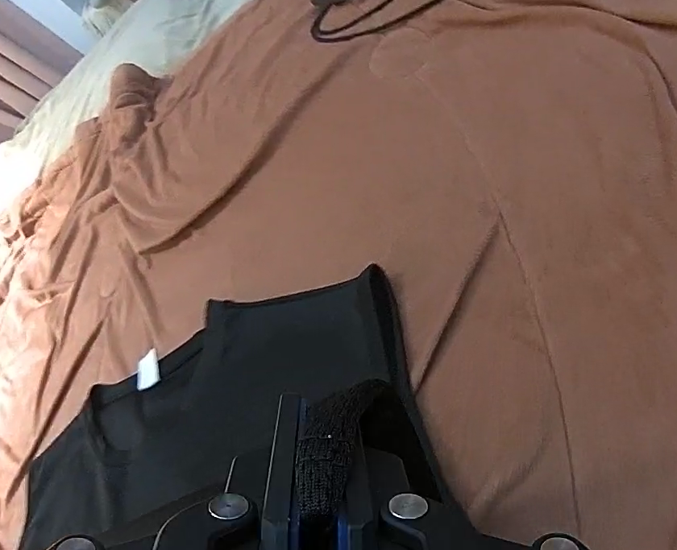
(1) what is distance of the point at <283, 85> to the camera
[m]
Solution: 0.481 meters.
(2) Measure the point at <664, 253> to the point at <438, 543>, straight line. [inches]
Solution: 7.2 inches.
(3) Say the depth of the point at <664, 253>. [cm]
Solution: 19.0 centimeters.
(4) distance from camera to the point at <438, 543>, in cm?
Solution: 6.9 centimeters.
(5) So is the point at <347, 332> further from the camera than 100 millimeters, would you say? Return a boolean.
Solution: True
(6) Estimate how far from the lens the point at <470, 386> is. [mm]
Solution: 221 millimeters.
